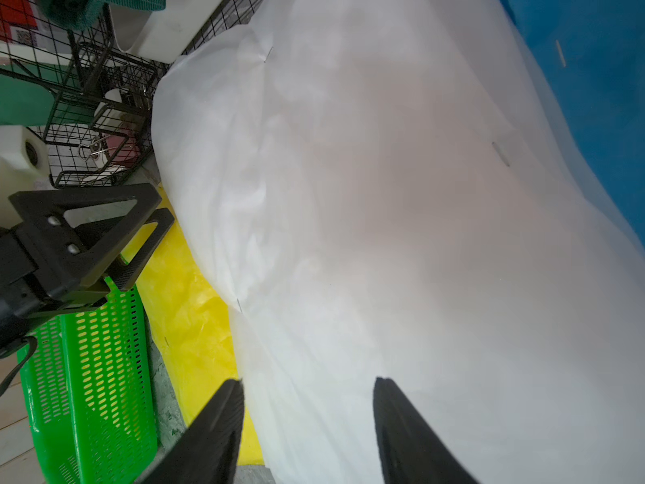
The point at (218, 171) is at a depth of 7.3 inches.
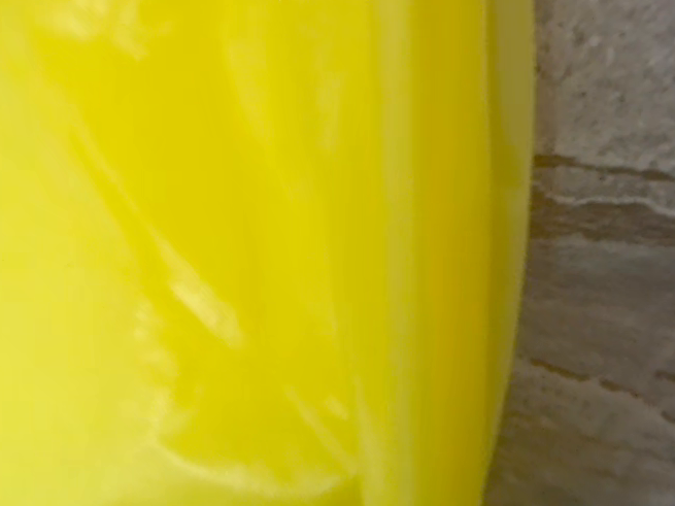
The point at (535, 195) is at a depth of 3.8 inches.
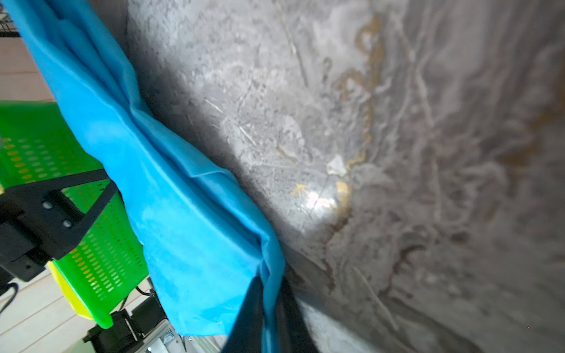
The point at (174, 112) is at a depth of 4.1 inches.
